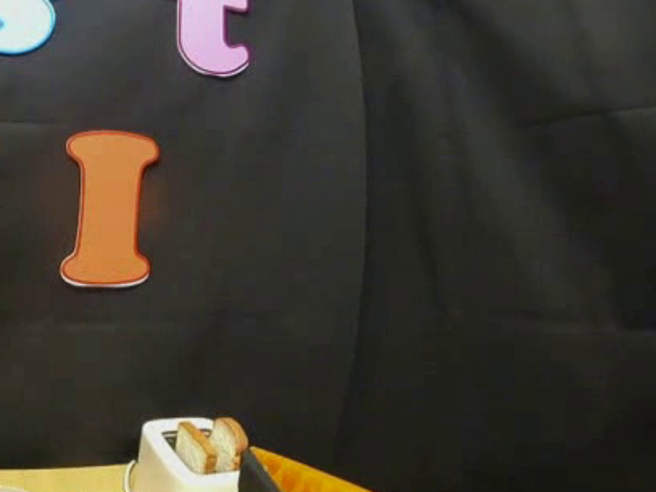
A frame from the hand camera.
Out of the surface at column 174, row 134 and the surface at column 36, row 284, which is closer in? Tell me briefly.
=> The surface at column 36, row 284.
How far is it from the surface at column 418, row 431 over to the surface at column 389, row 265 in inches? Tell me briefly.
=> Best guess: 15.0 inches.
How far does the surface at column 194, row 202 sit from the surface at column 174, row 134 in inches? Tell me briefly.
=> ~5.8 inches
